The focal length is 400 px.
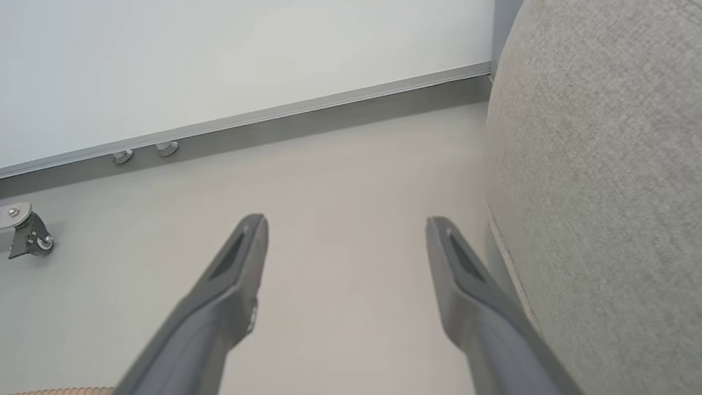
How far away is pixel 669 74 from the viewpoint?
0.493 feet

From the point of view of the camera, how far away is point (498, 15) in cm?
51.5

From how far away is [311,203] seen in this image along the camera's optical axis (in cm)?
56.0

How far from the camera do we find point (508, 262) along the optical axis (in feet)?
1.042

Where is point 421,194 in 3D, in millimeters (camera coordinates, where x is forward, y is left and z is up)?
(535, -94, 4)

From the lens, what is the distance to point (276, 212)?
0.563 m

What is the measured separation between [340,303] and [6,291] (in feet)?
1.703

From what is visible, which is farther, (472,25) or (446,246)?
(472,25)

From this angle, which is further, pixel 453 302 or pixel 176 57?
pixel 176 57

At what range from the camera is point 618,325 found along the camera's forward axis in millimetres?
170

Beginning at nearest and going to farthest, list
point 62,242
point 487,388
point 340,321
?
point 487,388
point 340,321
point 62,242

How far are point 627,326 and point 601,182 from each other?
6.0cm

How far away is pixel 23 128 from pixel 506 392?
756mm

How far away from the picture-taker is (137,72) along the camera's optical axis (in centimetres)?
53.5

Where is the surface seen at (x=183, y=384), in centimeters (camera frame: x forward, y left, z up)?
(6.4, 2.7, -3.1)

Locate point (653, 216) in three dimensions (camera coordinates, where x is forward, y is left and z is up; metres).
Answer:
(0.150, -0.111, -0.007)

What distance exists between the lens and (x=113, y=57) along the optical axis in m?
0.516

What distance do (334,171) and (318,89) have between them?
122 mm

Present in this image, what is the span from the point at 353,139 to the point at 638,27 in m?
0.478

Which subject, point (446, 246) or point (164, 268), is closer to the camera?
point (446, 246)

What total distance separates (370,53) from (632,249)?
45.1cm

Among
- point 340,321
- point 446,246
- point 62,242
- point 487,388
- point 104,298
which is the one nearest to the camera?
point 487,388

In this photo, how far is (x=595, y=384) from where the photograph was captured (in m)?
0.197
